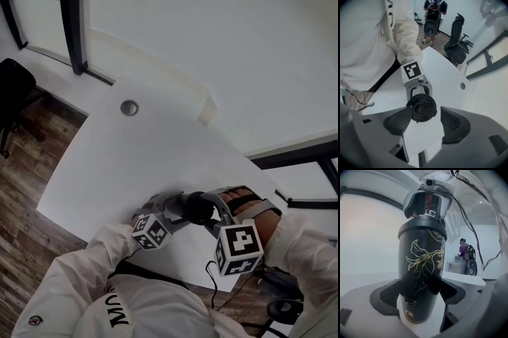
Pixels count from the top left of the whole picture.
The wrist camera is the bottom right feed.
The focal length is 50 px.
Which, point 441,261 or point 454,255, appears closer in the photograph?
point 441,261

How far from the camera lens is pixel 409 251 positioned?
7.8cm

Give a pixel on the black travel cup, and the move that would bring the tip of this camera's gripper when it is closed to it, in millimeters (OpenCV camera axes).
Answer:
(421, 268), offset (-1, -31, -34)

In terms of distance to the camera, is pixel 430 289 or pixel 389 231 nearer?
pixel 430 289

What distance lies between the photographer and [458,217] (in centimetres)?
110.9

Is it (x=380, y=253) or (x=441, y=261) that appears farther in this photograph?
(x=380, y=253)

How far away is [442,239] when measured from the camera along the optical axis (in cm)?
9.3

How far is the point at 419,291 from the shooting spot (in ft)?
0.24

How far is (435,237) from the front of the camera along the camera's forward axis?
0.08 metres

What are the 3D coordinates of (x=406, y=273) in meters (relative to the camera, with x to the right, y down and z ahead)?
(-0.031, 0.034, 0.079)

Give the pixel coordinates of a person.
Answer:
(464, 255)

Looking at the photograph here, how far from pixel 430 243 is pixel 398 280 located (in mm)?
99

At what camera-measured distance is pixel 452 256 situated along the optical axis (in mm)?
2291

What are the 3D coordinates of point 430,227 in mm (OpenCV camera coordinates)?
(11, -44, 77)

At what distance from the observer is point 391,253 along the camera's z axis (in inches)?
24.50

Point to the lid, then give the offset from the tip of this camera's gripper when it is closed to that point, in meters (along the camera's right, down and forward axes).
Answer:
(423,227), offset (0.001, -0.098, -0.034)

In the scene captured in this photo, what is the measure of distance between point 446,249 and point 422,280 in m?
2.17

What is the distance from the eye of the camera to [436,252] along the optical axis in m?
0.08

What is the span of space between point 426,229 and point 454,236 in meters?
2.87

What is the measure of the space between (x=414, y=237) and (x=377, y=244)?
0.70 meters
